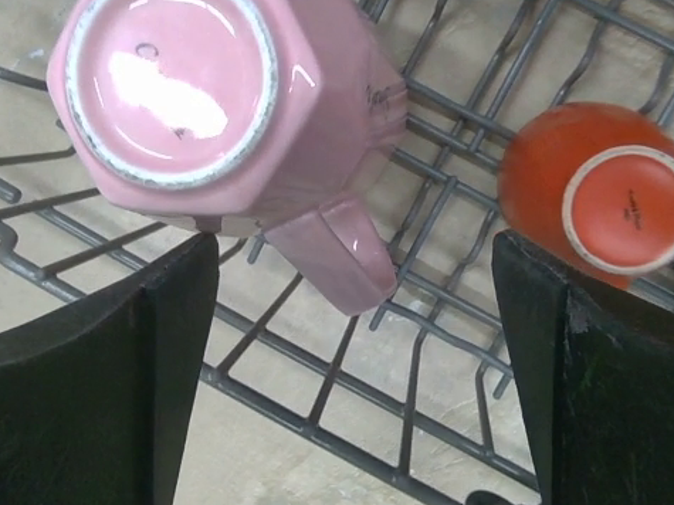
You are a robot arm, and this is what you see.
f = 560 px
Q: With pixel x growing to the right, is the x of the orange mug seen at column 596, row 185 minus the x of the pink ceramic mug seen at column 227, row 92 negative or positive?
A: positive
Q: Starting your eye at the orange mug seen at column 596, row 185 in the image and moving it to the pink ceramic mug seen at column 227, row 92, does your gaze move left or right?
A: left
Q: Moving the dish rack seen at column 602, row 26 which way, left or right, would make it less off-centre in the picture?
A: left
